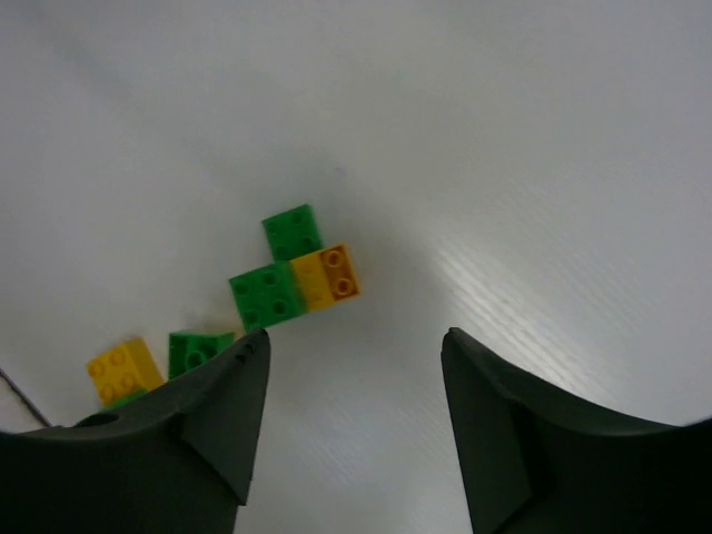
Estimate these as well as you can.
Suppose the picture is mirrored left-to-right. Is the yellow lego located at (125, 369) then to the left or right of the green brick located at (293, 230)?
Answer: Right
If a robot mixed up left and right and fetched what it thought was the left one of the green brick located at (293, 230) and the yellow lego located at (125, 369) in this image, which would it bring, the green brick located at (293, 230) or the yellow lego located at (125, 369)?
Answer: The green brick
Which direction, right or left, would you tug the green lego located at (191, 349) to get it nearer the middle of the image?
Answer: Right
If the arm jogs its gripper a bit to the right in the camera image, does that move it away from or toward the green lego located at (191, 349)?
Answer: Away from
